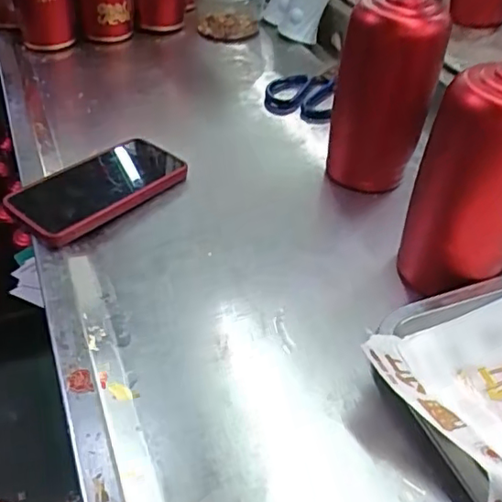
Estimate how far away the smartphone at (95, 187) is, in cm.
55.8
